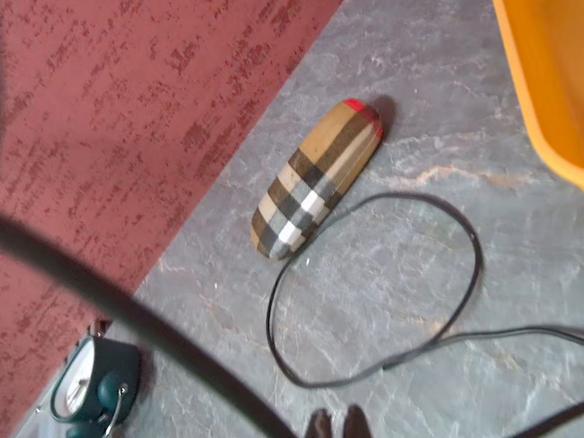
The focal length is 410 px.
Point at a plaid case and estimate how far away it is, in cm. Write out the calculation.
Location: (326, 163)
Edge pixels: (258, 249), (371, 107)
Size in the image = sqrt((371 - 258)^2 + (249 - 107)^2) = 181 px
True size: about 15.6 cm
Depth = focal length * true size / size in the image = 410 * 15.6 / 181 = 35.3 cm
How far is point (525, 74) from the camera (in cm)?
22.2
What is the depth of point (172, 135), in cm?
58.2
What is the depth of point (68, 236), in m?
0.571
